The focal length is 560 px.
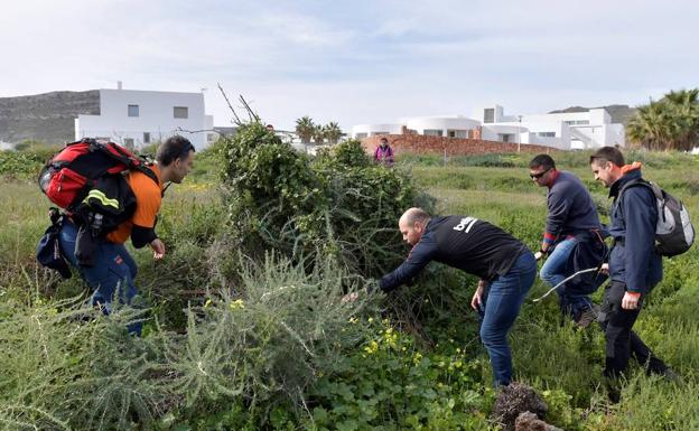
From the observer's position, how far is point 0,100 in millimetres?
63875

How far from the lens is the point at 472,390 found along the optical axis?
435cm

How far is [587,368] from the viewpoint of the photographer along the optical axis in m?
4.73

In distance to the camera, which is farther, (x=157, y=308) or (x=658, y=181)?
(x=658, y=181)

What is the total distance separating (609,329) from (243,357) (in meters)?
2.86

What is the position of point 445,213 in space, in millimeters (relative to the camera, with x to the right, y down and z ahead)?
(1080, -25, 6277)

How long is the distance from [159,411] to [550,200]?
13.7 feet

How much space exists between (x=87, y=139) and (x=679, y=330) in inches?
213

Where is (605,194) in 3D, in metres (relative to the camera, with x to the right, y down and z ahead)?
(6.83, -0.57, 14.84)

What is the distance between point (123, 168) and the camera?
384 cm

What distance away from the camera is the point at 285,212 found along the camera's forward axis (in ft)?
17.1

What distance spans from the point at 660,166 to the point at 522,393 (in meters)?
28.3

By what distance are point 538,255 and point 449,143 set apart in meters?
31.7

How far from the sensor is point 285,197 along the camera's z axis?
509cm

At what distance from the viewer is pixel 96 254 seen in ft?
12.8

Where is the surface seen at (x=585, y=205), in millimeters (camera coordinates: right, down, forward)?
(2413, -103, 5695)

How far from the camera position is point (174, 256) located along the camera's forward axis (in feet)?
18.0

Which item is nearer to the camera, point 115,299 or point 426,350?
point 115,299

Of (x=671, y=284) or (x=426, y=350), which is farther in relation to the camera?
(x=671, y=284)

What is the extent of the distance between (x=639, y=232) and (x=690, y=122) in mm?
44366

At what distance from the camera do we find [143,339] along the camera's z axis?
353 cm

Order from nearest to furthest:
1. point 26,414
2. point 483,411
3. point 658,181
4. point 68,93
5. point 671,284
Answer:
point 26,414, point 483,411, point 671,284, point 658,181, point 68,93

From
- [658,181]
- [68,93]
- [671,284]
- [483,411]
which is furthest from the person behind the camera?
[68,93]
